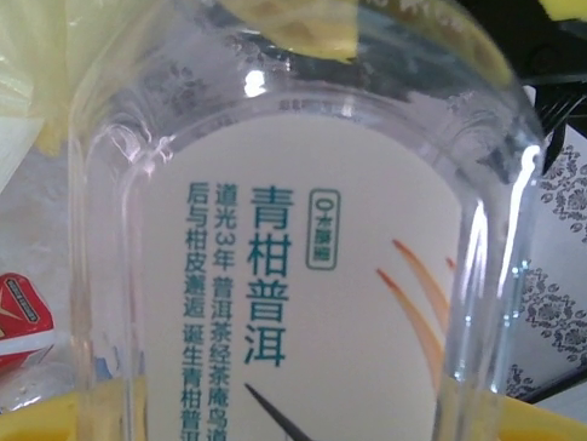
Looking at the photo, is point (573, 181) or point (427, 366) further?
point (573, 181)

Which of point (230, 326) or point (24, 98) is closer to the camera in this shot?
point (230, 326)

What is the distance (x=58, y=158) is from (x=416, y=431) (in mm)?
554

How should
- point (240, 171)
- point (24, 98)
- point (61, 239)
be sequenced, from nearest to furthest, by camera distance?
point (240, 171), point (24, 98), point (61, 239)

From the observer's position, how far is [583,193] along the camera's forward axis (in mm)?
531

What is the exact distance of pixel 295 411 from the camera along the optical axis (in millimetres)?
60

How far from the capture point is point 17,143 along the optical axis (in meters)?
0.219

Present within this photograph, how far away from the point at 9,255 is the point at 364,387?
0.436m

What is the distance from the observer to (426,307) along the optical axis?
6.1cm

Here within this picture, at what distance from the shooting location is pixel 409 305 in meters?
0.061

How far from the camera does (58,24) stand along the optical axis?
169mm

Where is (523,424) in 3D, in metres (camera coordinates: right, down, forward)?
(0.035, 0.031, 0.073)

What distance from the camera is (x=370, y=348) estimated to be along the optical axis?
6.1 centimetres

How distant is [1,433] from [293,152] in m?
0.059

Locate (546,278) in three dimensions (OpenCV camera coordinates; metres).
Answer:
(0.315, 0.072, 0.602)

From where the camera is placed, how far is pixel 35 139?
232mm

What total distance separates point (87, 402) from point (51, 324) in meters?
0.304

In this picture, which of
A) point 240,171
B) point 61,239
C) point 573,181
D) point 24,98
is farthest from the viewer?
point 573,181

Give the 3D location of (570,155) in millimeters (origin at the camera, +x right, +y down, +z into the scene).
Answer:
(295, -69, 517)

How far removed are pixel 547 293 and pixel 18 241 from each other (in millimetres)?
608

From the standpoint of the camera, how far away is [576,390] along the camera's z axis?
0.650 metres

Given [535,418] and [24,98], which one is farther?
[24,98]
